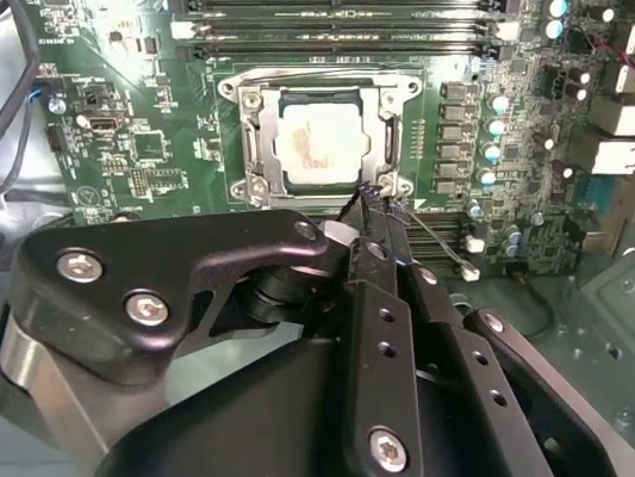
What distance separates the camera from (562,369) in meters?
0.229

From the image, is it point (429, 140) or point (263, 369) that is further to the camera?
point (429, 140)

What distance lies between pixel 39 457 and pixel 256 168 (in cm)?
16.2

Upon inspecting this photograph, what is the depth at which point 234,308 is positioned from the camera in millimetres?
107

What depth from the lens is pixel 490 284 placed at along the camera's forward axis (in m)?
0.293

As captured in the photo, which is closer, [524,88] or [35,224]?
[524,88]

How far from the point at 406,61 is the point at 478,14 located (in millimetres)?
39

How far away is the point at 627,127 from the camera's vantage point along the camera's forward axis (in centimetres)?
22.1

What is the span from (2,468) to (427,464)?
186 mm

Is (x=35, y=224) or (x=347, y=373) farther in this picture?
(x=35, y=224)

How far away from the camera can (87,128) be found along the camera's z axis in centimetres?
25.1

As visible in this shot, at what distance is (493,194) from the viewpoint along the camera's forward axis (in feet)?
0.883

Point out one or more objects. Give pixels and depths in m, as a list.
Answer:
- thin locking lever (449, 252): 0.279 m
- cpu cover (268, 146): 0.249 m
- green board (92, 68): 0.237 m

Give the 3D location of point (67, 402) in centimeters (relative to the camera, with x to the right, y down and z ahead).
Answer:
(-3.5, 2.3, 6.7)

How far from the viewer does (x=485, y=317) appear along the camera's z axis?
0.115 metres

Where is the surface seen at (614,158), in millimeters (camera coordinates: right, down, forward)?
(148, -40, 228)

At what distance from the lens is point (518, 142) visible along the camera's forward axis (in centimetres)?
25.4
